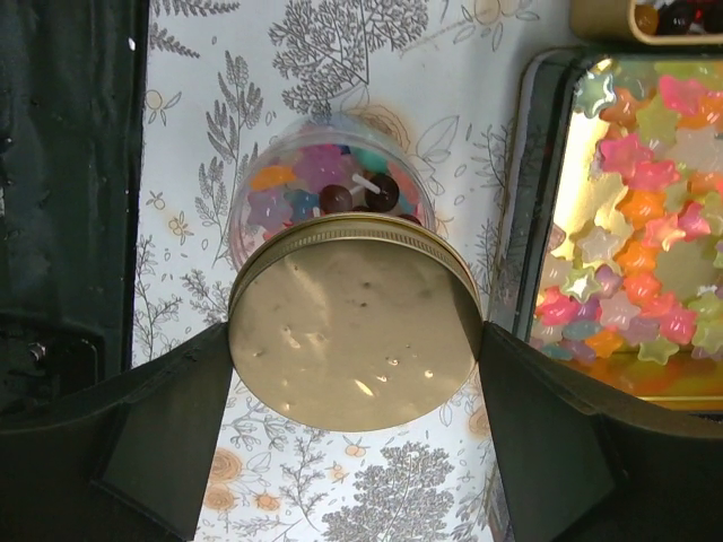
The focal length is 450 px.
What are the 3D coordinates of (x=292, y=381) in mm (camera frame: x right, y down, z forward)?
(-23, 34, 145)

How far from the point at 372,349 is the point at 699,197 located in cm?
19.2

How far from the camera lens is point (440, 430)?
312 mm

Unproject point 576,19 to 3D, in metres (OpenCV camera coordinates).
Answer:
(0.090, -0.108, 0.185)

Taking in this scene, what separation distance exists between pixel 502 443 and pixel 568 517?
1.60 inches

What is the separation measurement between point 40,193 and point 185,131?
0.291 ft

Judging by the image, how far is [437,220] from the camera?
0.24 meters

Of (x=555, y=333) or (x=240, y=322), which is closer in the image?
(x=240, y=322)

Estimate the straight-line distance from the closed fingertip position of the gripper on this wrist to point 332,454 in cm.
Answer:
20.9

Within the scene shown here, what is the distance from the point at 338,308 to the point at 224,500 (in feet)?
0.97

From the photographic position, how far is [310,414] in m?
0.15

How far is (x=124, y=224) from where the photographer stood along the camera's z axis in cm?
23.9

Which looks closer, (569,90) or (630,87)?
(569,90)

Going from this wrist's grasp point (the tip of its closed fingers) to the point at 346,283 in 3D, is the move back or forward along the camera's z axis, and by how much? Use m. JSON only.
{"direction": "back", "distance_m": 0.023}

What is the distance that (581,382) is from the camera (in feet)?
0.31

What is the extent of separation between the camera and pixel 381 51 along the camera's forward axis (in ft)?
0.65

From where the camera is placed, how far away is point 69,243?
0.804 feet

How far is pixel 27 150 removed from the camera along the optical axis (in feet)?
0.71

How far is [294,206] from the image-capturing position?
18.7cm

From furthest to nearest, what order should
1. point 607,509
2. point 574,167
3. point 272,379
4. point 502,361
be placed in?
point 574,167 → point 272,379 → point 502,361 → point 607,509

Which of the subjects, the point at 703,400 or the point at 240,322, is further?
the point at 703,400

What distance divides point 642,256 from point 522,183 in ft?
0.29

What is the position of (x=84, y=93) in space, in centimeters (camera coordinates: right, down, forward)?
(-13.0, -8.6, 20.5)

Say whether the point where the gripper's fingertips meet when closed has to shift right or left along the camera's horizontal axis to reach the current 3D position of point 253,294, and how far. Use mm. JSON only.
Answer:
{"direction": "left", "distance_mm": 30}

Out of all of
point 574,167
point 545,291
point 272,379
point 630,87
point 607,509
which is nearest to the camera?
point 607,509

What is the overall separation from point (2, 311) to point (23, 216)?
2.74 inches

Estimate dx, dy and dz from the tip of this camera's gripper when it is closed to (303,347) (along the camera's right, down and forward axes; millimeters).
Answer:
(-17, 3, -11)
